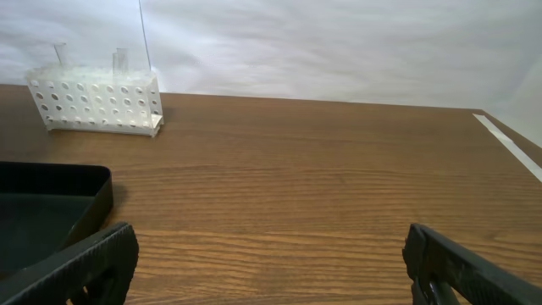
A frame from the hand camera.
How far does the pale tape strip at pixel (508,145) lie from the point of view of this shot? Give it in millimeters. 527
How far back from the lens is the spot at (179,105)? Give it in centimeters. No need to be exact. 56
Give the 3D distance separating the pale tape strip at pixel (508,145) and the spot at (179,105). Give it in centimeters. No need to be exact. 65
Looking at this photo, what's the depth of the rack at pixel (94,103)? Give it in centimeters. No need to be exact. 43
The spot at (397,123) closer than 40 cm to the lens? no
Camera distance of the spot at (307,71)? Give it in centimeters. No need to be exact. 59
